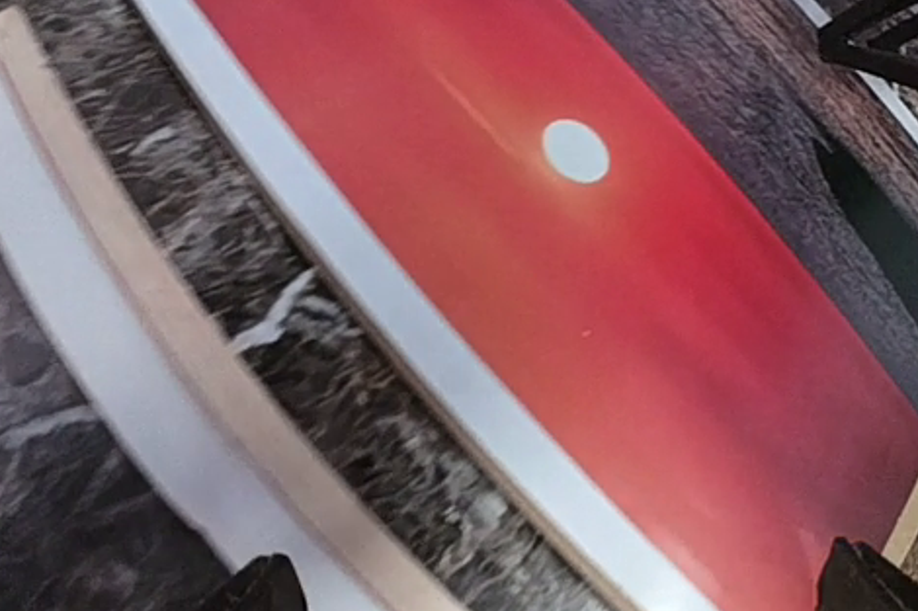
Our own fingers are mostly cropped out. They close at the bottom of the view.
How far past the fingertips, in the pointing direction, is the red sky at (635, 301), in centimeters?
Approx. 13.6 cm.
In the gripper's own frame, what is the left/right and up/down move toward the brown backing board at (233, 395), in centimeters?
Go 9.2 cm to the left and 2.3 cm down.
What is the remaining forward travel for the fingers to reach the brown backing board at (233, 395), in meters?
0.076 m more.
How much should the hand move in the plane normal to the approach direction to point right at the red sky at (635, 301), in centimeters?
In the end effector's frame, pointing the fingers straight at the red sky at (635, 301) calls for a shift of 2.7 cm to the right and 2.4 cm down.
